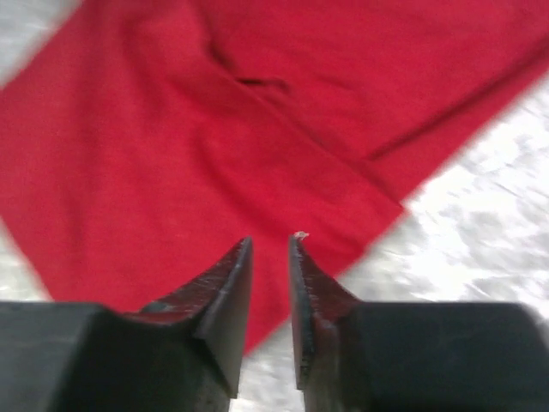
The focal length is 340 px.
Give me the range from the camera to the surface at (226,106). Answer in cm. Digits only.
21.8
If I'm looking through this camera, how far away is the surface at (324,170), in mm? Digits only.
209
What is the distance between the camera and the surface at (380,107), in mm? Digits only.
210
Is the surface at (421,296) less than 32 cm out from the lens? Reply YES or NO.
YES
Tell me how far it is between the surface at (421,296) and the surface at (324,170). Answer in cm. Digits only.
10.2
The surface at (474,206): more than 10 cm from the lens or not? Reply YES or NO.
YES
